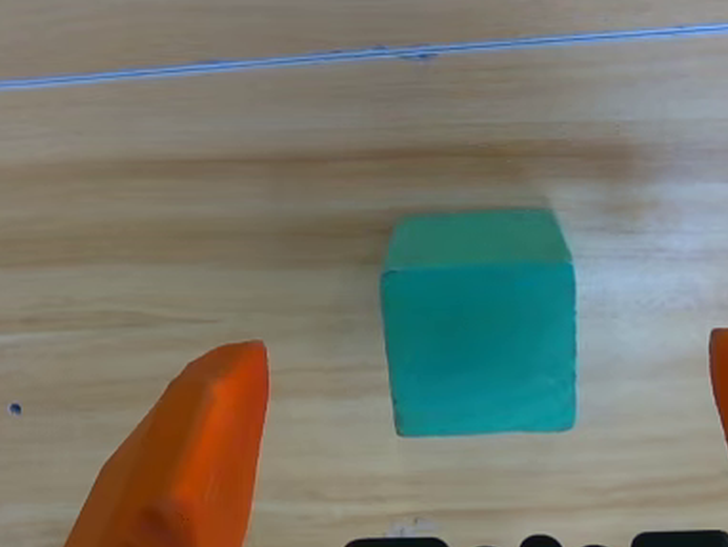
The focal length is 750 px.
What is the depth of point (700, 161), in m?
0.182
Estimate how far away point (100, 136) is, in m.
0.185
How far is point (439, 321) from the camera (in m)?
0.157
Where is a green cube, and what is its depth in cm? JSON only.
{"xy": [477, 283], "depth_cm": 15.4}
